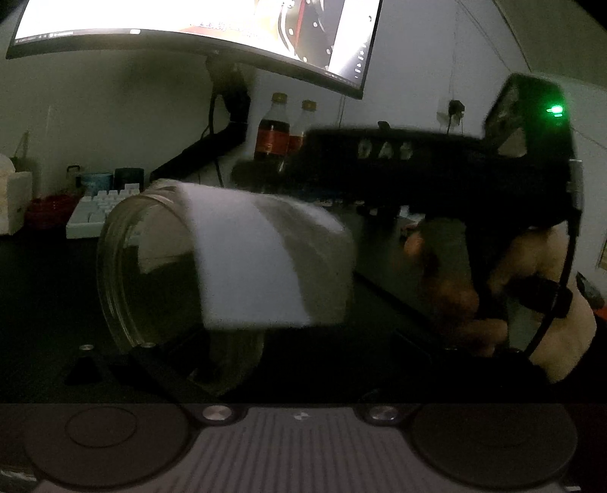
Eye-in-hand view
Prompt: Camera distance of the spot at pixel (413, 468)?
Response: 3.9 cm

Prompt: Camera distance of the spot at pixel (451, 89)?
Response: 92.8 cm

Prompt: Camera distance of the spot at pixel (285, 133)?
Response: 51.8 cm

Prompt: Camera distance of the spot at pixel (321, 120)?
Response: 71.7 cm

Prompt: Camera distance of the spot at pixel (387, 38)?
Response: 68.8 cm

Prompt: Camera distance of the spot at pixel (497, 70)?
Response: 103.8 cm

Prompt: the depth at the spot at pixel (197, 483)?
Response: 3.6 cm

